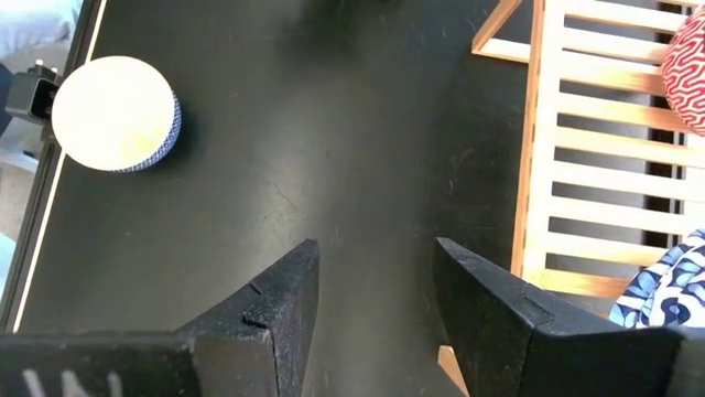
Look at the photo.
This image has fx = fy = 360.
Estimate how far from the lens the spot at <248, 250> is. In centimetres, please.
~41.6 centimeters
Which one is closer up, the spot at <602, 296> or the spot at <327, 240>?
The spot at <602, 296>
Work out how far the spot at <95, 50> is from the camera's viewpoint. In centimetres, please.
~43.3 centimeters
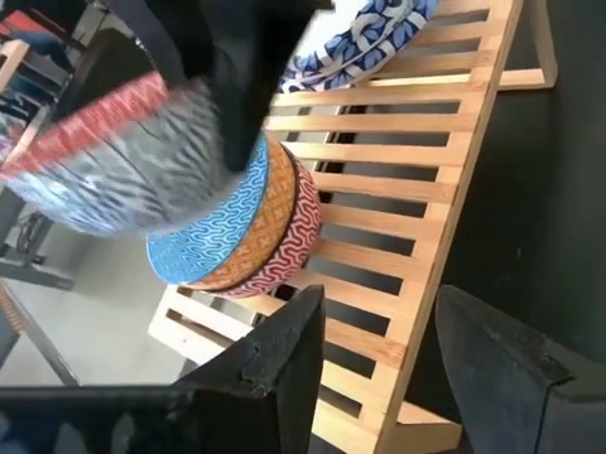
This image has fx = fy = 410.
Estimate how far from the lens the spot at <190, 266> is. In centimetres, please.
~25.7 centimeters
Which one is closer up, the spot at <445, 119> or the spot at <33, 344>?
The spot at <445, 119>
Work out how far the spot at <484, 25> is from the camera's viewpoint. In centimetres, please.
~29.2 centimeters
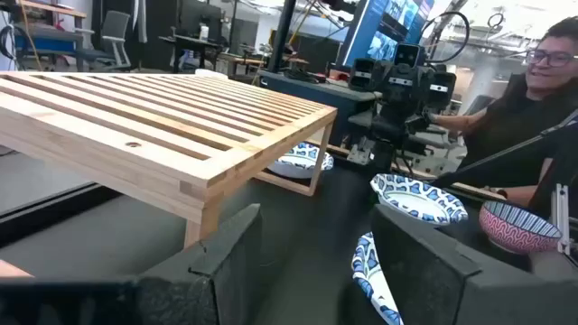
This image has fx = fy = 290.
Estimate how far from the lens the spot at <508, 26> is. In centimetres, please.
~365.9 centimeters
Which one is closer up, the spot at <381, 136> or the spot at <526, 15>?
The spot at <381, 136>
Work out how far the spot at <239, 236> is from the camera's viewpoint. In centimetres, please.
~7.7 centimeters
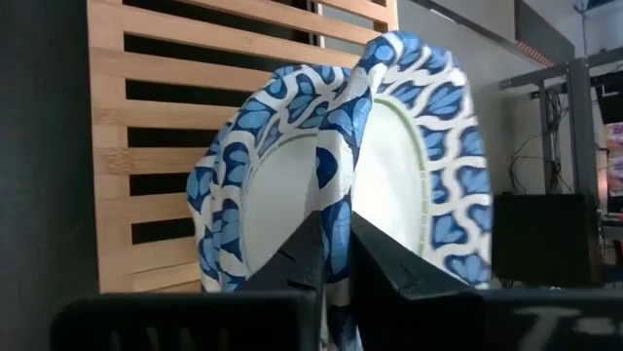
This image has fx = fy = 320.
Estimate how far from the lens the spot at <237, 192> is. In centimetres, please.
~13.8 centimeters
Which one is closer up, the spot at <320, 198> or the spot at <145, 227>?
The spot at <320, 198>
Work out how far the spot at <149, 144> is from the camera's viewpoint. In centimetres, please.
~18.8 centimeters
